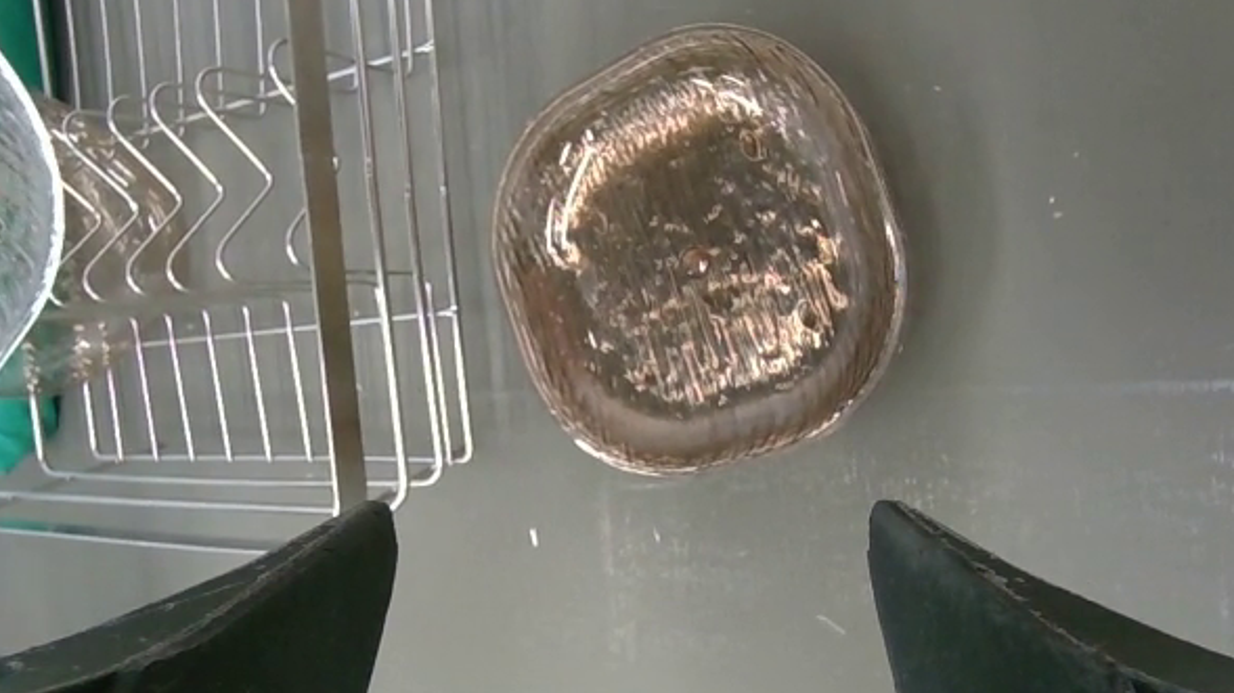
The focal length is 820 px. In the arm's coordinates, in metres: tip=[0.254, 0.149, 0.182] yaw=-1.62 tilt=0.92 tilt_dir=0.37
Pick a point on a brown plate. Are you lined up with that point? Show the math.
Brown plate: at (700, 241)
Where the gripper would land if lowered straight down: (852, 439)
Gap right in the image: about -0.049 m
Gap up in the image: about 0.071 m
Image right, in the arm's axes = (cos(yaw), sin(yaw)) = (cos(-1.62), sin(-1.62)) = (-0.049, -0.999)
Image up, in the arm's axes = (-sin(yaw), cos(yaw)) = (0.999, -0.049)
Move = gap right * image right + gap up * image up = -0.049 * (-0.049, -0.999) + 0.071 * (0.999, -0.049) = (0.073, 0.045) m
New position = tip + move = (0.254, 0.149) + (0.073, 0.045) = (0.327, 0.194) m
Distance to move = sqrt(0.073^2 + 0.045^2) = 0.086 m
Lined up (within 0.02 m)? 0.086 >= 0.02, so no
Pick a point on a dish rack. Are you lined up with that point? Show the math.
Dish rack: at (244, 34)
Where the gripper would land if lowered straight down: (852, 439)
Gap right in the image: about -0.311 m
Gap up in the image: about 0.192 m
Image right, in the arm's axes = (cos(yaw), sin(yaw)) = (cos(-1.62), sin(-1.62)) = (-0.049, -0.999)
Image up, in the arm's axes = (-sin(yaw), cos(yaw)) = (0.999, -0.049)
Move = gap right * image right + gap up * image up = -0.311 * (-0.049, -0.999) + 0.192 * (0.999, -0.049) = (0.207, 0.301) m
New position = tip + move = (0.254, 0.149) + (0.207, 0.301) = (0.461, 0.450) m
Distance to move = sqrt(0.207^2 + 0.301^2) = 0.365 m
Lined up (within 0.02 m)? 0.365 >= 0.02, so no
